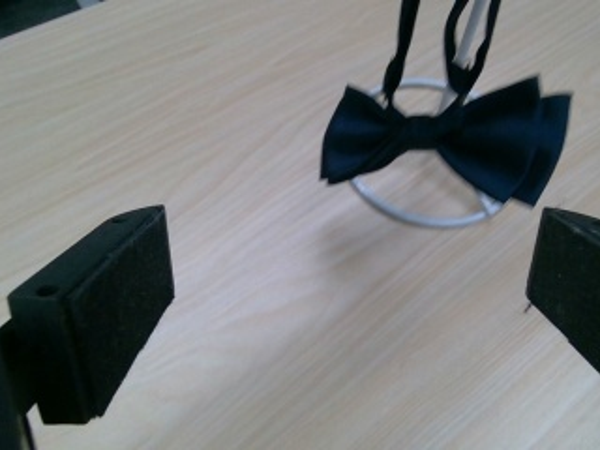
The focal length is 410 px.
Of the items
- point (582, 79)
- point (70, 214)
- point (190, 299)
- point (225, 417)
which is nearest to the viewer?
point (225, 417)

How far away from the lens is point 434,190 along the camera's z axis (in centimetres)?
28.4

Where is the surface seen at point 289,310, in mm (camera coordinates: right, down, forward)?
(-6, 52, 249)

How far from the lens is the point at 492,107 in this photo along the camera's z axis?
0.163m

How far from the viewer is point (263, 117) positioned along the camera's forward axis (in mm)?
322

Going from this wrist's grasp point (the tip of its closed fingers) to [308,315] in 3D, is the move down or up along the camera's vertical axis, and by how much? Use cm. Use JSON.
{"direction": "down", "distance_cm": 4.9}

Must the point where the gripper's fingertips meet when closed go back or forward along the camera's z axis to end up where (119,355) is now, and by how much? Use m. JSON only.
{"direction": "back", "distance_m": 0.035}

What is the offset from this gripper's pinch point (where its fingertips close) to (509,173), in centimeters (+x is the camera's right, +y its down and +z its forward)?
(6.9, -2.7, 4.9)

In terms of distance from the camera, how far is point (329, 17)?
37.8 centimetres

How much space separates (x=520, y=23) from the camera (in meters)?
0.369

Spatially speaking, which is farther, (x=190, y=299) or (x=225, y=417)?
(x=190, y=299)

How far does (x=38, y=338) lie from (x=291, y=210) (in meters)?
0.222

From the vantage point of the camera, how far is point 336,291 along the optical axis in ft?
0.833

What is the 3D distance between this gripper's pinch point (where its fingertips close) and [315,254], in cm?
15.5

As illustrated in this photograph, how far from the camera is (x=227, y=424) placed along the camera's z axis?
0.222 metres

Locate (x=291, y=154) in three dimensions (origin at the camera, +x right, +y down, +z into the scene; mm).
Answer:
(-6, -52, 304)

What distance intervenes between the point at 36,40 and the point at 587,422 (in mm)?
504

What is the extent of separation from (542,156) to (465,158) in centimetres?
3.0

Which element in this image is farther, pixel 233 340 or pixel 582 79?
pixel 582 79

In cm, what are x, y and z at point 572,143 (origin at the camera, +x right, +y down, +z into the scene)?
(21.1, -6.3, 30.2)

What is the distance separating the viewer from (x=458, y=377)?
0.228m

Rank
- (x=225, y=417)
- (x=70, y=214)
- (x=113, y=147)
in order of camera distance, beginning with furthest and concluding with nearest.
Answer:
(x=113, y=147), (x=70, y=214), (x=225, y=417)

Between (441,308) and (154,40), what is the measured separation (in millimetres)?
331

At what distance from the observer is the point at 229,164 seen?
0.988 feet

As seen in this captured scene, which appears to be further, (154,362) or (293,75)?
(293,75)

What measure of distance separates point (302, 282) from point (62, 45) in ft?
1.008

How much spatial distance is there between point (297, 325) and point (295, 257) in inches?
1.73
